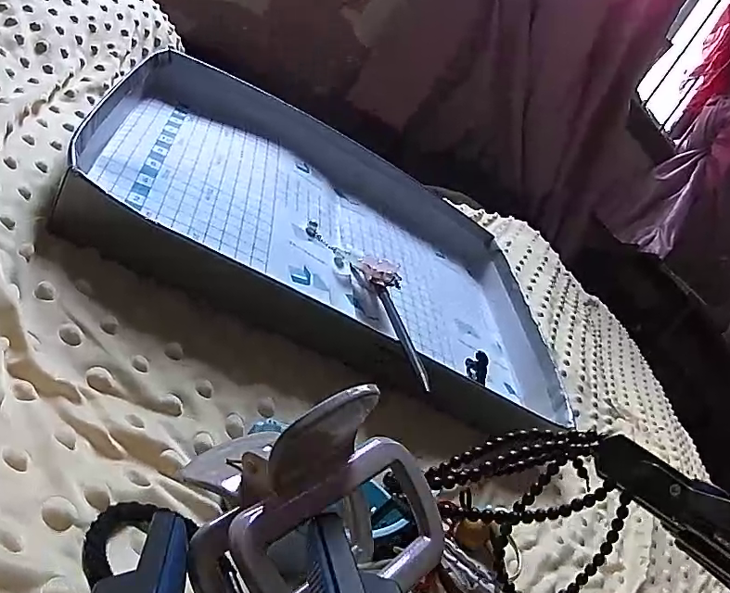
Point 721,252 has a depth from the camera of 158.9 centimetres.
The z-distance from the camera to point 158,147 is 34.2 centimetres.
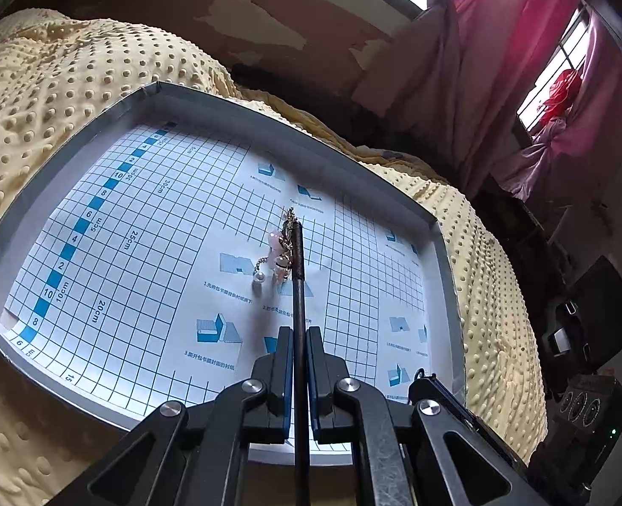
Point 319,55 has a depth from the camera of 72.8 centimetres.
The z-distance from the camera to point 417,421 is 6.1 centimetres.
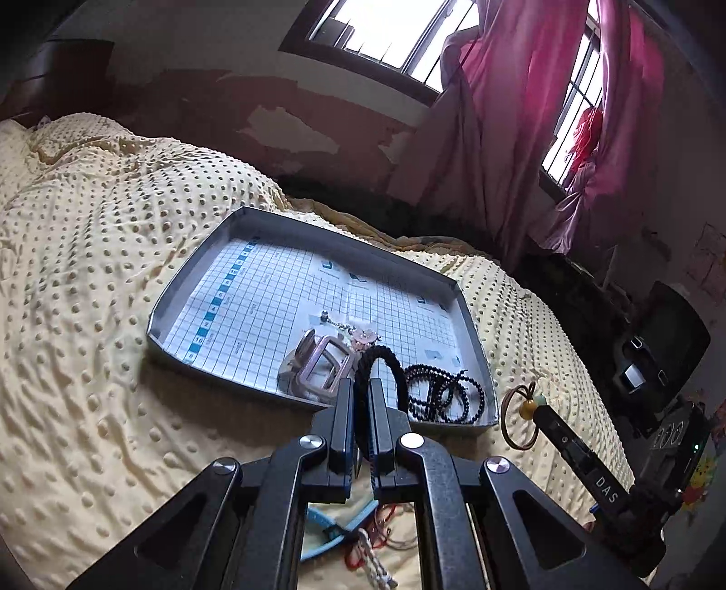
Point 245,351 has a depth from the camera of 24.2 centimetres.
The z-distance from the camera to point 342,96 is 80.6 centimetres.
